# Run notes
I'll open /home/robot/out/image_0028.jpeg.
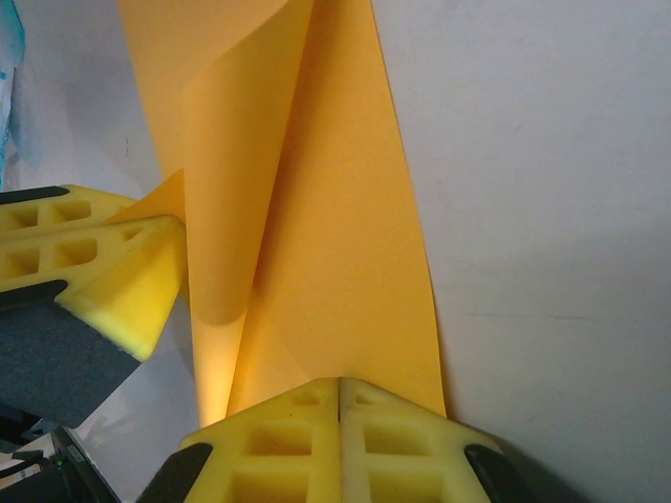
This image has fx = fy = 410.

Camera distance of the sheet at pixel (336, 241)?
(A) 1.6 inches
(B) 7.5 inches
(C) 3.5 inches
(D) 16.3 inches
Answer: (C)
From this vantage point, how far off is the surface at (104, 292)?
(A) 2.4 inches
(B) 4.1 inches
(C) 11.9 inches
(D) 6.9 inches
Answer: (B)
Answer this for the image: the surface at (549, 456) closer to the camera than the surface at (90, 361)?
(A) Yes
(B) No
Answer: (A)
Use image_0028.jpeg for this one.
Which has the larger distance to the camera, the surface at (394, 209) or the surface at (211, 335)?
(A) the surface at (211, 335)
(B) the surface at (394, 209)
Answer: (A)
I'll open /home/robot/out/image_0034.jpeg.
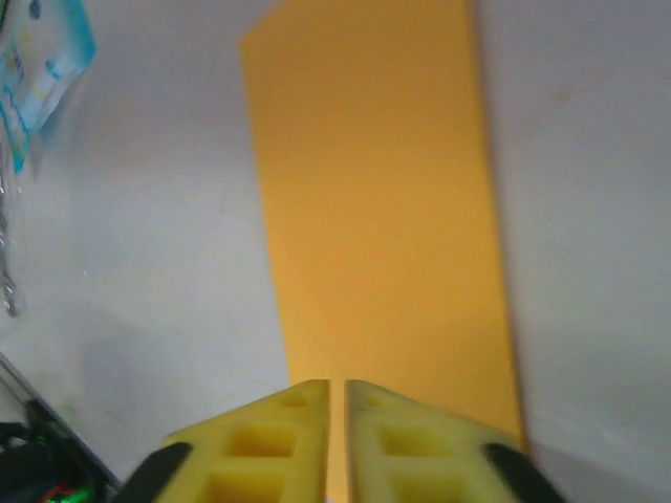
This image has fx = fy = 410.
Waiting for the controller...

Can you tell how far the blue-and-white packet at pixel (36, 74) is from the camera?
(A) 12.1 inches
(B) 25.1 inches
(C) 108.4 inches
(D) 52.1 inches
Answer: (A)
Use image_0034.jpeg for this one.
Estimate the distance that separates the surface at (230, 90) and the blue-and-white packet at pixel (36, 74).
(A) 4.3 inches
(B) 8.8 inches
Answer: (B)
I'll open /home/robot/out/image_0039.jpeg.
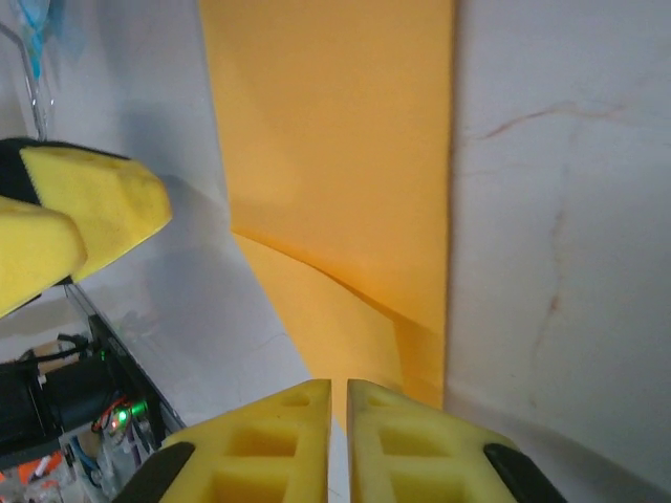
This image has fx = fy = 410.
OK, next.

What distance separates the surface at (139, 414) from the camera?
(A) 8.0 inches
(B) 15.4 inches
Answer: (B)
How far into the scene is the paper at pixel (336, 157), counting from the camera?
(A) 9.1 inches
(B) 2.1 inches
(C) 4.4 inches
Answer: (C)
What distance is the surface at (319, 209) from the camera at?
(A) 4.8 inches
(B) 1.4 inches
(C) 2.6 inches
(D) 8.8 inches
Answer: (A)
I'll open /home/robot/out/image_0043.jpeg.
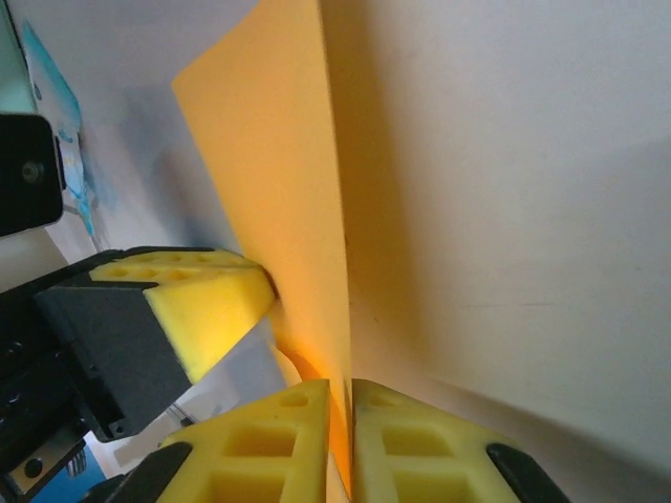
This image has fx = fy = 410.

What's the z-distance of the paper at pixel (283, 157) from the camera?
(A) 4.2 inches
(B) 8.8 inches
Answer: (A)
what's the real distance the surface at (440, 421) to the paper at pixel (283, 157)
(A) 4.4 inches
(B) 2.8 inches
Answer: (B)
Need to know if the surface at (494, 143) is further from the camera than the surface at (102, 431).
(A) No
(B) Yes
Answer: (A)
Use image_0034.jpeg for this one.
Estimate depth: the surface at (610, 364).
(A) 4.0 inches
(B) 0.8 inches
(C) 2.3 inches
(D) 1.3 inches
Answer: (A)
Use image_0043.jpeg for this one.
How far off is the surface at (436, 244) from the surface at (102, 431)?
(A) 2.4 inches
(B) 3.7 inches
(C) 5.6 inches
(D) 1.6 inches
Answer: (C)
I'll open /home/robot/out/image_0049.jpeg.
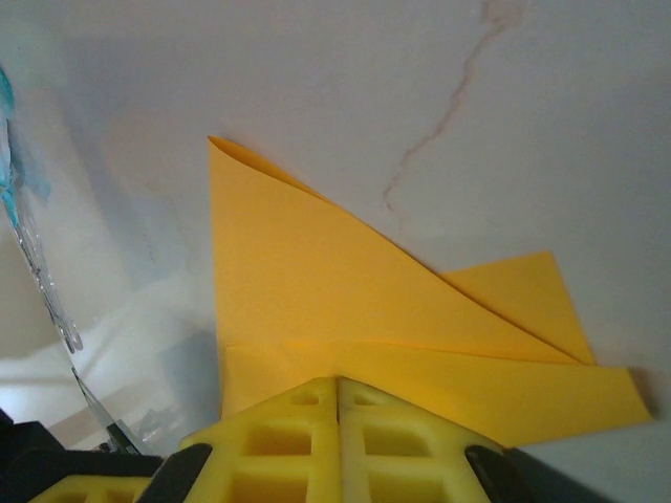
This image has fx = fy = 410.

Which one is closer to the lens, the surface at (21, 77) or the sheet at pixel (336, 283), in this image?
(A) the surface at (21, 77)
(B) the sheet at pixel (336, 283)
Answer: (B)
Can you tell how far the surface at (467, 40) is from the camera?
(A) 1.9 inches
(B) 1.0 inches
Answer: (A)
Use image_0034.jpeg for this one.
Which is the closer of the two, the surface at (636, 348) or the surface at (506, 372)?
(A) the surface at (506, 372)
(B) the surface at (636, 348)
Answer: (B)
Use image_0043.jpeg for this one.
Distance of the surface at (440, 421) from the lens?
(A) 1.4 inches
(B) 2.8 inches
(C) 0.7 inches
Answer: (B)
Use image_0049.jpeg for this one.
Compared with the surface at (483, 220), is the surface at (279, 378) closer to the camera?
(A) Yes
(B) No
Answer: (B)
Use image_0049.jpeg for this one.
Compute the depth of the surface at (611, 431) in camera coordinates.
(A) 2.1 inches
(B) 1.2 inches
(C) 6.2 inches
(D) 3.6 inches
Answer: (A)
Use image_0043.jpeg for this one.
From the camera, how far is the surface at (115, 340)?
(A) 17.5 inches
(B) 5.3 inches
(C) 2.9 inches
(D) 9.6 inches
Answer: (B)
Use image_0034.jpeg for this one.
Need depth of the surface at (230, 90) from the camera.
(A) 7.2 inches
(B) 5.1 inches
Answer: (A)
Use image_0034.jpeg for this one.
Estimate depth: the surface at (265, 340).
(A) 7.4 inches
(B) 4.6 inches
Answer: (A)
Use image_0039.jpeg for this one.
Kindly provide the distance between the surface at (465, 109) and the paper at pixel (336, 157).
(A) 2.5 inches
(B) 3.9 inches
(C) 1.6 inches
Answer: (C)
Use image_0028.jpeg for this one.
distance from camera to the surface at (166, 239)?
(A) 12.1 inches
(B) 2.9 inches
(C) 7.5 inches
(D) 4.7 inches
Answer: (D)
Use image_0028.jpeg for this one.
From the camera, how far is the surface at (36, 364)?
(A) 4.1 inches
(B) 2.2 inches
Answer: (A)
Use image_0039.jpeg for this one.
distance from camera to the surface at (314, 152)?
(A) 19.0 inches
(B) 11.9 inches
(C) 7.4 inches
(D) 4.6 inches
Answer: (D)
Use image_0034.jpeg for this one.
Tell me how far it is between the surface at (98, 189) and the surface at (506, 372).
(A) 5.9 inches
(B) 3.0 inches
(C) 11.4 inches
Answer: (C)
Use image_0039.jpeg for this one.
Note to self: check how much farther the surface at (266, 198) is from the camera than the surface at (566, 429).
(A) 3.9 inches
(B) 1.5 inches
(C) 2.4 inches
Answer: (C)
